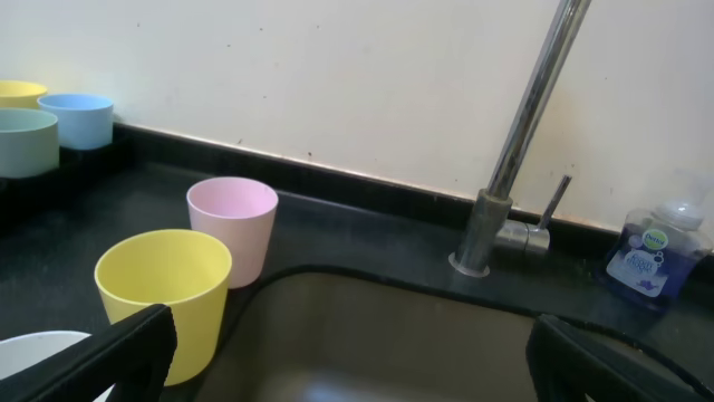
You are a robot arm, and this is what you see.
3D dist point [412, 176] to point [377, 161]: 50 mm
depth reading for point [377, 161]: 479 mm
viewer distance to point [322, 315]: 352 mm
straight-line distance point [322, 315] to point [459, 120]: 280 mm
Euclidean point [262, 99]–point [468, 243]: 306 mm
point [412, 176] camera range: 483 mm
